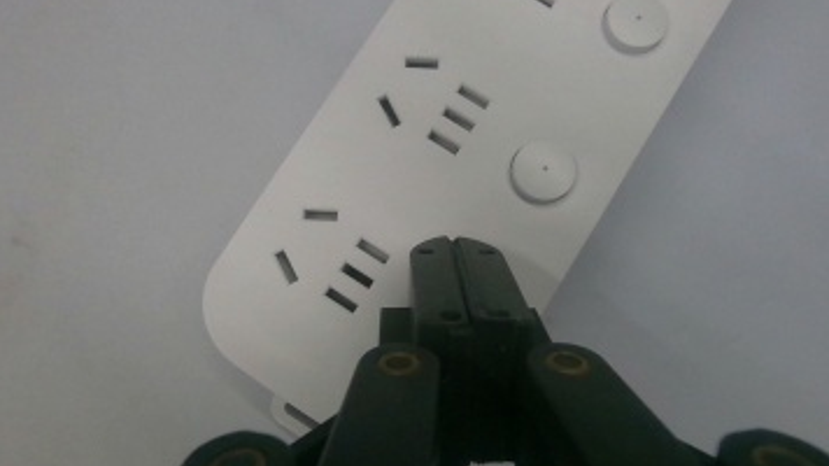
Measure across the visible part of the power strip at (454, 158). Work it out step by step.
True span: about 6.6 cm
Edges: (338, 79), (582, 246)
Span in pixels = sqrt((582 - 338)^2 + (246 - 79)^2) = 296 px
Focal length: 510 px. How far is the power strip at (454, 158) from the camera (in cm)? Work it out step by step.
Distance = focal length * true span / span in pixels = 510 * 6.6 / 296 = 11.4 cm
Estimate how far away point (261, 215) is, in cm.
11.3
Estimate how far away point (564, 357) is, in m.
0.067
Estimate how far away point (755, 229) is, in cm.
14.3
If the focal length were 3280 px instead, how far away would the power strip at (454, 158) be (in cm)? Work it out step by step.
Distance = focal length * true span / span in pixels = 3280 * 6.6 / 296 = 73.1 cm
